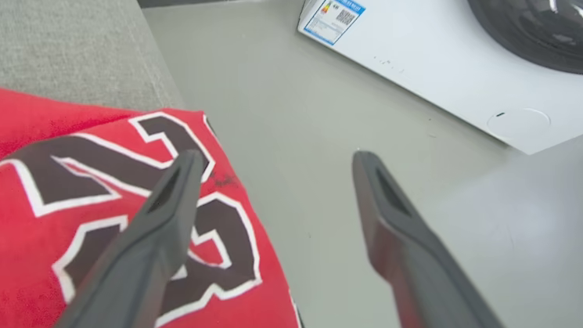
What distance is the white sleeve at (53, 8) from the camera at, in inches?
I can't spot any white sleeve.
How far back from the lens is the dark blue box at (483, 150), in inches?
I can't find the dark blue box in this picture.
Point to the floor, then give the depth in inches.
(321, 96), 25.9 in
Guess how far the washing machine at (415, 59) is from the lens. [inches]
26.8 in
